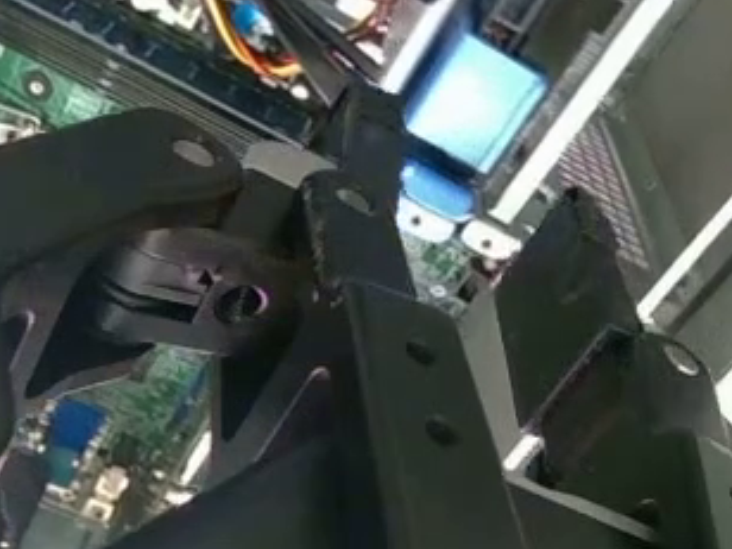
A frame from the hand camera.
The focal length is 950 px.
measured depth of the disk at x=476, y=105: 21.1cm
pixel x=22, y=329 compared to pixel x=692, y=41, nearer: pixel x=22, y=329
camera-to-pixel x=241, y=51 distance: 31.4cm
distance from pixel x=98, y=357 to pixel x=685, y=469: 6.4cm
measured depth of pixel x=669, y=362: 12.3cm
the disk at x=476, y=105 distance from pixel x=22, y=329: 13.9cm
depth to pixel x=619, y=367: 12.7cm
